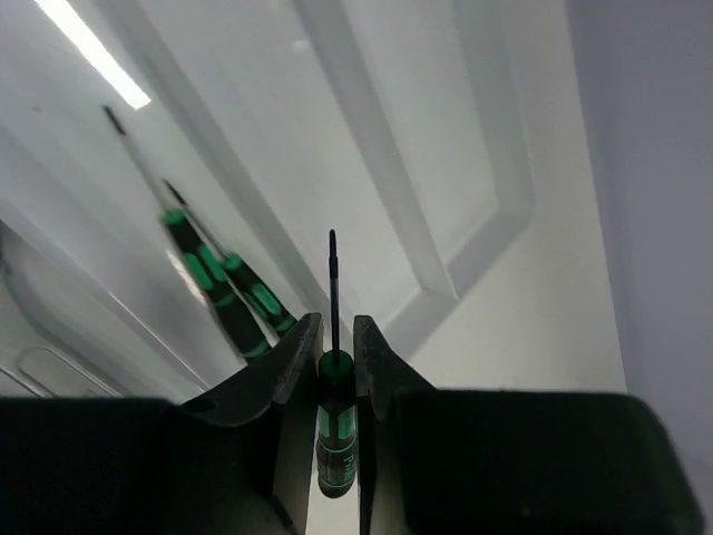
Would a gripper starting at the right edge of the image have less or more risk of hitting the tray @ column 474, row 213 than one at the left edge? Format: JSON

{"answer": "more"}

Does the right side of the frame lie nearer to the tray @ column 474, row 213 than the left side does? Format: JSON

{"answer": "yes"}

